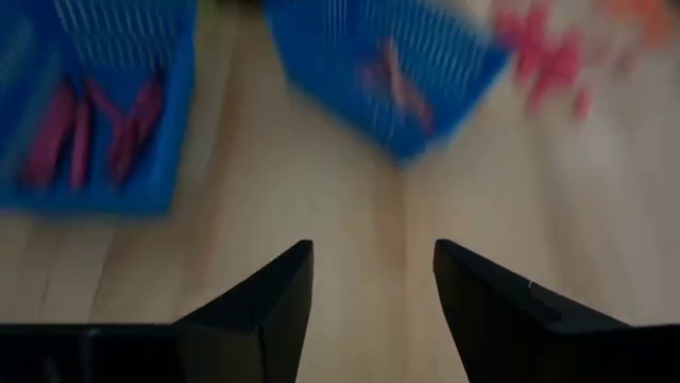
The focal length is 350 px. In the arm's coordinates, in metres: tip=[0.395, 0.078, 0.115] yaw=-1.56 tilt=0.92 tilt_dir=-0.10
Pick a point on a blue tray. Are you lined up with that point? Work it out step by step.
Blue tray: at (112, 40)
Where the gripper would land, going straight down: (331, 326)
Gap right in the picture ≈ -0.166 m
Gap up in the picture ≈ 0.177 m
Picture right, in the arm's axes = (cos(yaw), sin(yaw)) = (cos(-1.56), sin(-1.56)) = (0.011, -1.000)
Picture up, in the arm's axes = (-sin(yaw), cos(yaw)) = (1.000, 0.011)
Move = gap right × picture right + gap up × picture up = -0.166 × (0.011, -1.000) + 0.177 × (1.000, 0.011) = (0.175, 0.168) m
Goal = tip + move = (0.395, 0.078) + (0.175, 0.168) = (0.570, 0.246) m
Distance to move = √(0.175² + 0.168²) = 0.243 m
Lined up (within 0.02 m)? 0.243 ≥ 0.02, so no
